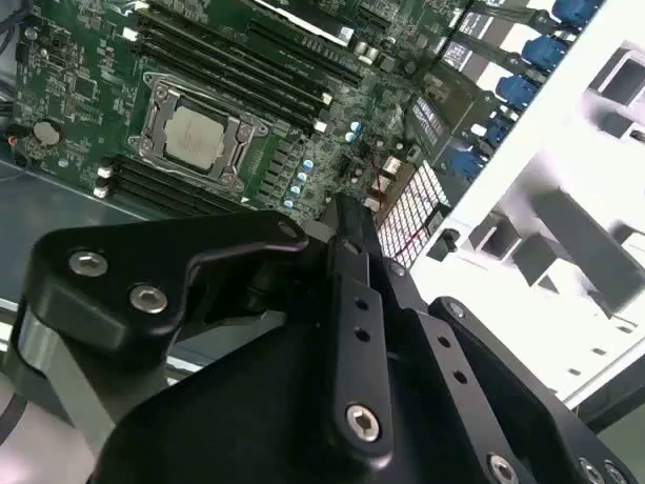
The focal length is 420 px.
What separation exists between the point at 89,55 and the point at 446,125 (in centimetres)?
26.8

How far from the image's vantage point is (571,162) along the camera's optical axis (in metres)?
0.356

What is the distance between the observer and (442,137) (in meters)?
0.236

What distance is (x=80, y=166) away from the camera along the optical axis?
35.8cm

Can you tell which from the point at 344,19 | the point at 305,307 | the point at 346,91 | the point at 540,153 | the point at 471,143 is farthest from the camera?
the point at 540,153

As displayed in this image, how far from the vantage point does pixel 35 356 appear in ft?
0.244

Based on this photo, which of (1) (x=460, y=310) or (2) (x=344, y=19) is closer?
(1) (x=460, y=310)

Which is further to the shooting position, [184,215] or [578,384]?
[578,384]

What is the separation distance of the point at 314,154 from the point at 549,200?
0.216 m

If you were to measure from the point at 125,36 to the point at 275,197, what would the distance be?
163 millimetres

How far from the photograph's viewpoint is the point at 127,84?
0.321 m

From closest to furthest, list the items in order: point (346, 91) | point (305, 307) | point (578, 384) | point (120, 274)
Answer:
1. point (120, 274)
2. point (305, 307)
3. point (346, 91)
4. point (578, 384)

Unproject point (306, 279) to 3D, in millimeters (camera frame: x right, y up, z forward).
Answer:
(-4, -10, 113)

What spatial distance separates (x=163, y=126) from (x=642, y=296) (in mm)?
357

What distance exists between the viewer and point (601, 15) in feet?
0.513

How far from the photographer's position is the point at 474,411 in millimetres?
75

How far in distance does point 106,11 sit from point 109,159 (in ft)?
0.366

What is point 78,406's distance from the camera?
0.220 feet

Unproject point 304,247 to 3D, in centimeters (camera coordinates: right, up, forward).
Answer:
(-0.5, -0.2, 11.1)

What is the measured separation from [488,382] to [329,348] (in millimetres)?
49

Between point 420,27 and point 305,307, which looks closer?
point 305,307

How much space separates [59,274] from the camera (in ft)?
0.219

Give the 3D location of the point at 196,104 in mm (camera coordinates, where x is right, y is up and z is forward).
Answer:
(-99, 107, 324)
